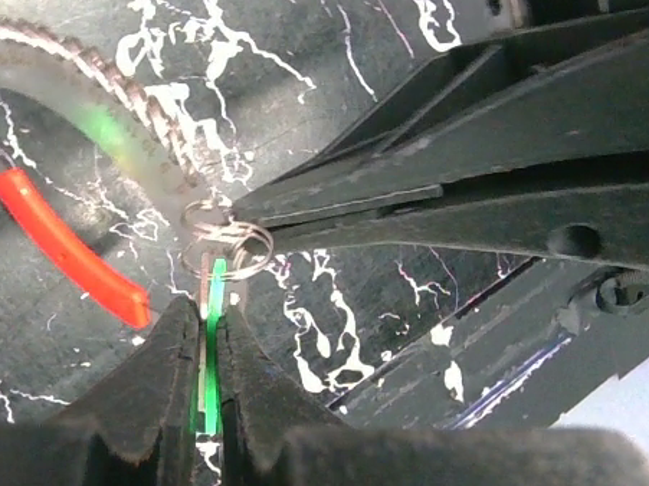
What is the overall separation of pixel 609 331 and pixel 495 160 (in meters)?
0.351

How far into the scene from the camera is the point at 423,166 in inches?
5.56

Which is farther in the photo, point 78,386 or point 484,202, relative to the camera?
point 78,386

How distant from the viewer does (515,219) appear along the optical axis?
0.457 feet

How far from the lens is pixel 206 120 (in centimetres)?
26.3

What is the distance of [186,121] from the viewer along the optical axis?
0.851ft

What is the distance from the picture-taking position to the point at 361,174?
0.147 m

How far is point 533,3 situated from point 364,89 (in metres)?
0.132

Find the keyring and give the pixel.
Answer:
[92,125]

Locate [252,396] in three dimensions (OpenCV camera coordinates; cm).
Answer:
(-1.0, 2.1, 8.7)

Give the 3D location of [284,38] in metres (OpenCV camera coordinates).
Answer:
(-0.018, -0.090, 0.272)

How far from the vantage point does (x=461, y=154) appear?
0.138 m

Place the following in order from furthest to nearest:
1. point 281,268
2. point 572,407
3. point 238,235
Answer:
point 572,407 → point 281,268 → point 238,235

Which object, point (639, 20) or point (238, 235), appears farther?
point (238, 235)

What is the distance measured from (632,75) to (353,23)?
7.46 inches

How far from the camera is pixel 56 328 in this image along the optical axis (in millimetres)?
253

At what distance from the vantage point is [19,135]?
0.225 metres

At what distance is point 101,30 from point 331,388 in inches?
8.41
